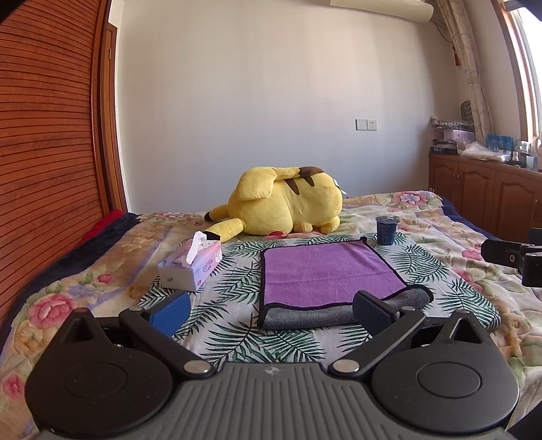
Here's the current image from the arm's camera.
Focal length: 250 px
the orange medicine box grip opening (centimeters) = Not in the image.
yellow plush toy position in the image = (x=284, y=203)
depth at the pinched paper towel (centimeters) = Not in view.
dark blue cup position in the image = (x=386, y=230)
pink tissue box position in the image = (x=191, y=267)
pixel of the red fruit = Not found.
